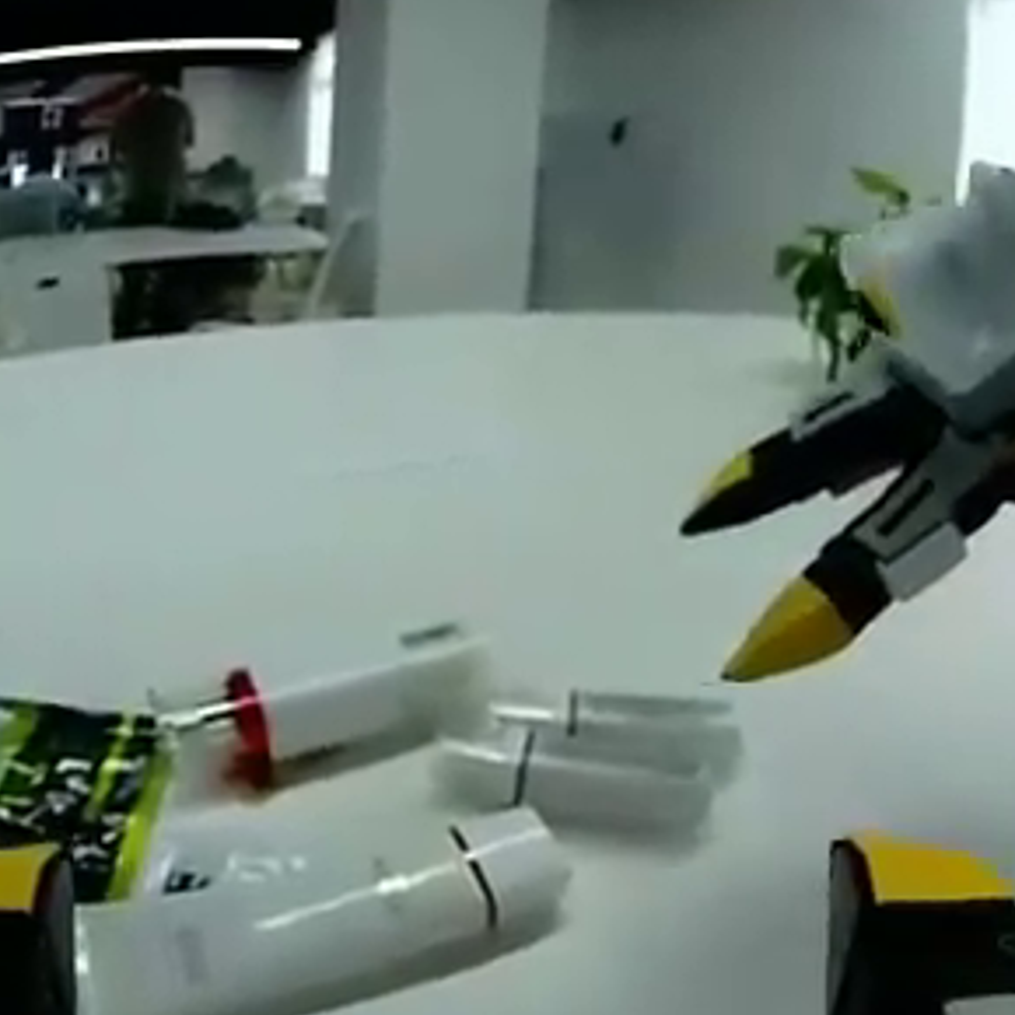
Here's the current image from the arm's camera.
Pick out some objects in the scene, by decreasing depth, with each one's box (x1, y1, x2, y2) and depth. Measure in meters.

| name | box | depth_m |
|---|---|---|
| green potted plant | [774, 168, 914, 378] | 0.970 |
| white tube | [262, 626, 483, 763] | 0.352 |
| white tube | [490, 690, 742, 780] | 0.328 |
| white tube with red cap | [154, 623, 490, 791] | 0.314 |
| white tube | [434, 728, 714, 833] | 0.308 |

